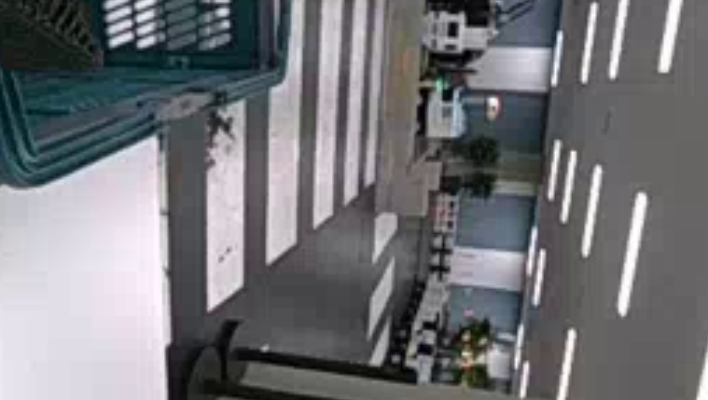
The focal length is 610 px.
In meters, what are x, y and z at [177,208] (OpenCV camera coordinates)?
(-0.652, 0.032, 2.219)

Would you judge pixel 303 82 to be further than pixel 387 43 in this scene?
No

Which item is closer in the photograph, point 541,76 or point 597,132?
point 597,132

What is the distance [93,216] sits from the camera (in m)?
0.493

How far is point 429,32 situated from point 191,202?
7.157 m

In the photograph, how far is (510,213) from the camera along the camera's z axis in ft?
45.517

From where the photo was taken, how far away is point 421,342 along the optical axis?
983.3 centimetres

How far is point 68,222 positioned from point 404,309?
424.75 inches

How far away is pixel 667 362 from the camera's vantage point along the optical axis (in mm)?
4811

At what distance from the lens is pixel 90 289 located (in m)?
0.493

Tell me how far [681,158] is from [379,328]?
4.319 metres

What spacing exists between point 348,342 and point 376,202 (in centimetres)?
163.9

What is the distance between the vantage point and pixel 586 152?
9325mm

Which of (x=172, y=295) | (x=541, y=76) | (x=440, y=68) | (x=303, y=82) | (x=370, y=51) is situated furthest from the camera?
(x=541, y=76)

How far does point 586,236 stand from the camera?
28.015 feet

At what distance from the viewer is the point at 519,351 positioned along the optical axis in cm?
1277.3

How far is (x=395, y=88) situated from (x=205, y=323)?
4.940 meters

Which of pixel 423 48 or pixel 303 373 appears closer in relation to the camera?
pixel 303 373

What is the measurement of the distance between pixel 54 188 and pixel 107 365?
6.97 inches

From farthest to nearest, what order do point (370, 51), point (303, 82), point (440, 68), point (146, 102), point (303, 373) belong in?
point (440, 68) > point (370, 51) > point (303, 82) > point (303, 373) > point (146, 102)

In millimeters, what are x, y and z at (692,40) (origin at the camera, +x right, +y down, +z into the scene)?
(2809, -1319, 5255)

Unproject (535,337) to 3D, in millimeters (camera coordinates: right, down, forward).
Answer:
(3566, 2712, 11920)

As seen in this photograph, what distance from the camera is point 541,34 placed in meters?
13.322
